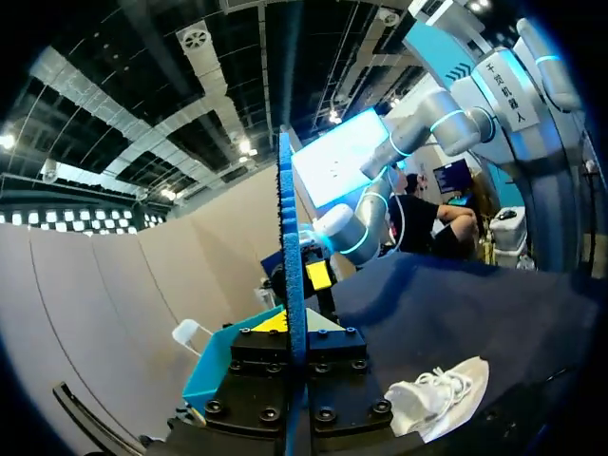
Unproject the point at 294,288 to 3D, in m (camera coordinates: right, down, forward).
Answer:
(-0.003, 0.022, 0.077)

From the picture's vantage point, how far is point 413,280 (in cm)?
66.0

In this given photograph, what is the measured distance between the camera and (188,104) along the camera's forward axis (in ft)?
11.503

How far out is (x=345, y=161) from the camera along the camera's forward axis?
72.68 inches

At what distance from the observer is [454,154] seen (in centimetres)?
37.3

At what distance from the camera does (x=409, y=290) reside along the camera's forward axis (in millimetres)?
620

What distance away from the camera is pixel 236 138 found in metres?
5.649

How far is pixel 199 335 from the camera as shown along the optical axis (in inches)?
83.06

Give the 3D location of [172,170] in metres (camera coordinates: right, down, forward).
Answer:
(-4.540, -2.187, 5.739)

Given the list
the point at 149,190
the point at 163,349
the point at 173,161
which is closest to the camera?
the point at 163,349

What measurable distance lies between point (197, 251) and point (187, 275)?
1.208 feet

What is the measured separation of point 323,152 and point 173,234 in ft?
6.898

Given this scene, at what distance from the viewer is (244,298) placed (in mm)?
2512

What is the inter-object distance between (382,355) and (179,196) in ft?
27.709

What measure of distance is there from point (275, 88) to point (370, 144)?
4.507 m

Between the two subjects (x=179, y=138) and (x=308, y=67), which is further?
(x=179, y=138)

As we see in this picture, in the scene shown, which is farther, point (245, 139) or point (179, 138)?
point (245, 139)
